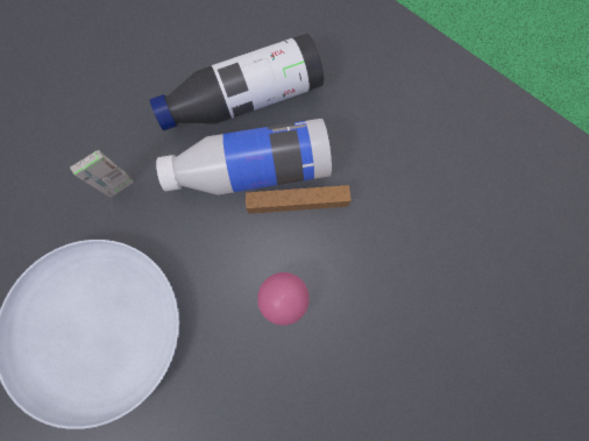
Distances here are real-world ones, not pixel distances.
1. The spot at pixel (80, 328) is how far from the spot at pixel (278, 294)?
Around 17.6cm
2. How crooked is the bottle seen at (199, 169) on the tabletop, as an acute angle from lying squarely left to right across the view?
Around 10 degrees
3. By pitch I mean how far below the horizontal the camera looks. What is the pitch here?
Around 77 degrees
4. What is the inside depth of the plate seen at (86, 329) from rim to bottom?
Around 1.7cm
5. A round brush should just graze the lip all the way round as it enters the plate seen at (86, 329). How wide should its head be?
Around 14.5cm
